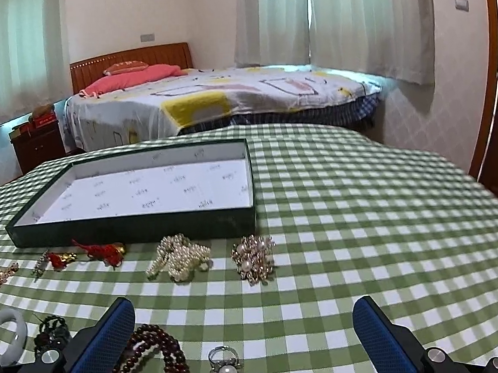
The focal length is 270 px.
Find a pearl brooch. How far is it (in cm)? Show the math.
Pixel: (254, 259)
Opposite edges: (232, 260), (273, 260)
Apparent size = 273 - 232 = 41 px
True size ≈ 3.6 cm
Depth = focal length · true size / apparent size = 270 · 3.6 / 41 = 23.7 cm
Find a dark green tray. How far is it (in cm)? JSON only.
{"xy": [135, 230], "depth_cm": 25.1}
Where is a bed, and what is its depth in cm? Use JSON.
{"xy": [219, 97], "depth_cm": 72.5}
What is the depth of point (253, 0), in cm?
157.0
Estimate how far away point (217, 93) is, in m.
0.73
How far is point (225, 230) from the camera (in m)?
0.26
